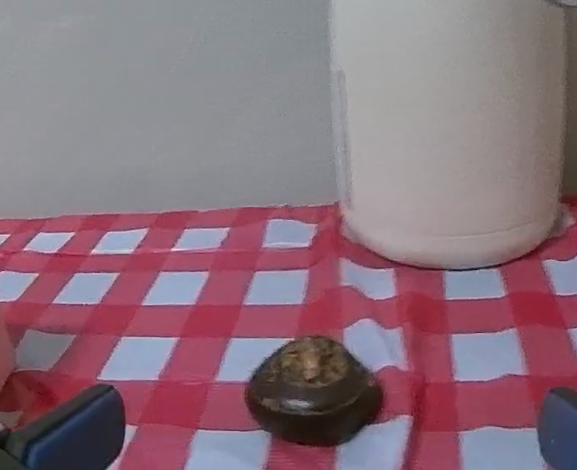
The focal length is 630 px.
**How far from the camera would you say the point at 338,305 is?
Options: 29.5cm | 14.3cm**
29.5cm

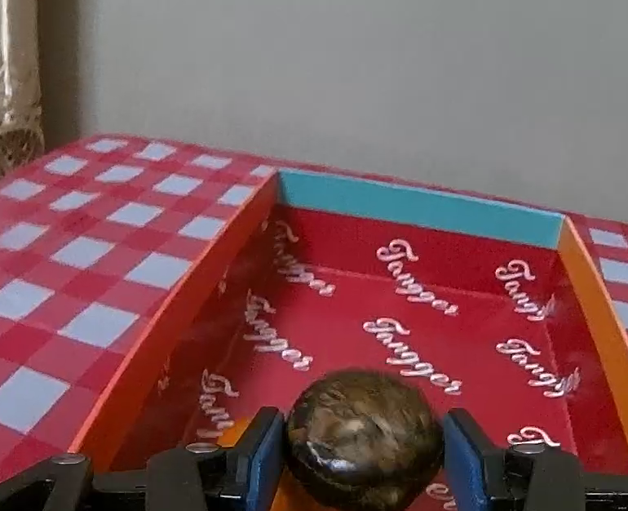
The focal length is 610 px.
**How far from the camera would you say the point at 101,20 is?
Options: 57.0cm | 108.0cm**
57.0cm

